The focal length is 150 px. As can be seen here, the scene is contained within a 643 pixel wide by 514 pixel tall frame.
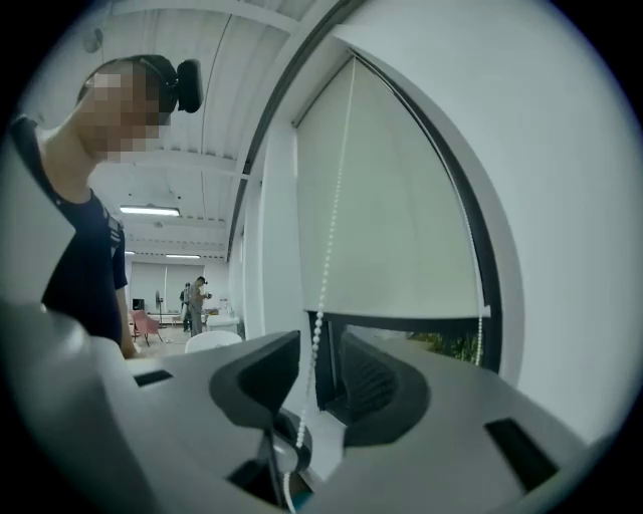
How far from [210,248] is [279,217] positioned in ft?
15.12

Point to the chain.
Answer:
[328,252]

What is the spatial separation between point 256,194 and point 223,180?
81.2 centimetres

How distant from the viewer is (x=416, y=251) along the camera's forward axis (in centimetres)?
37.9

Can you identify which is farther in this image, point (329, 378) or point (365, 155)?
point (329, 378)

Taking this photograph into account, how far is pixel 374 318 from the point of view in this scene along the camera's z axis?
0.50 meters

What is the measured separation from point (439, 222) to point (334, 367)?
2.922ft

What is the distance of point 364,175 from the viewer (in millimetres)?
517

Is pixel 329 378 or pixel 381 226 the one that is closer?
pixel 381 226

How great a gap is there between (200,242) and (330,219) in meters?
4.89

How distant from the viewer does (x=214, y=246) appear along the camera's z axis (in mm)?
4134

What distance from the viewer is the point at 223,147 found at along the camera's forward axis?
1.39 meters

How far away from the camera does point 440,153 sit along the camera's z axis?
0.956 ft

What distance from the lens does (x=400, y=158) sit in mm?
399

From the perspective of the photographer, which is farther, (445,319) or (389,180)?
(389,180)

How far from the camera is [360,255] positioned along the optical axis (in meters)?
0.53

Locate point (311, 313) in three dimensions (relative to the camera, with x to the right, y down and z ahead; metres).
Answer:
(-0.061, 0.294, 0.783)

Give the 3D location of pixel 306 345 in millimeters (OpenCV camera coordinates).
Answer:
(-86, 452, 722)
